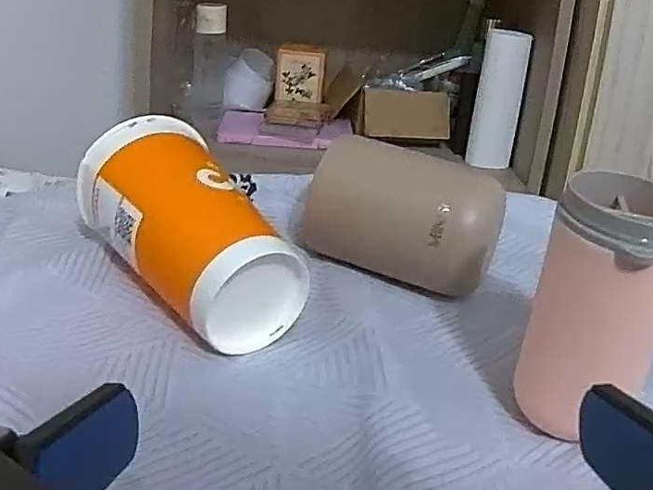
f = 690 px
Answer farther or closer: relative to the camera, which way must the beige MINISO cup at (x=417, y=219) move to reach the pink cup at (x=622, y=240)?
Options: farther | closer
closer
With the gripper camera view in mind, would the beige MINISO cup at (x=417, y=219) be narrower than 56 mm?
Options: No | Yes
No
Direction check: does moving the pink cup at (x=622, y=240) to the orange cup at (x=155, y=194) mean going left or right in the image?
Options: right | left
left
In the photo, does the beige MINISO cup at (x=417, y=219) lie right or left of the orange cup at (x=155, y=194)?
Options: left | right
right
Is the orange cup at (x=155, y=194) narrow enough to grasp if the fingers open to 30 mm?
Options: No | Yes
No
